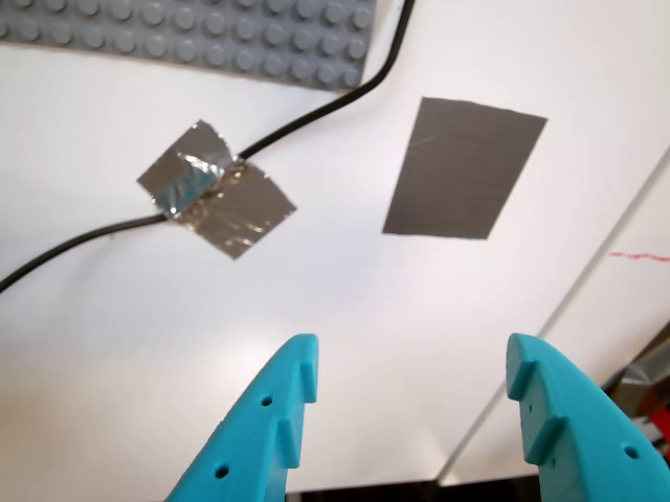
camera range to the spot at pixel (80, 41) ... 0.107 meters
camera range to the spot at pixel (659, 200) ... 0.162 meters
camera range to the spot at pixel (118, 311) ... 0.160 meters
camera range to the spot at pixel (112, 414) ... 0.198 meters
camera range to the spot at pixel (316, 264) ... 0.159 meters
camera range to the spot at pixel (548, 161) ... 0.144 meters
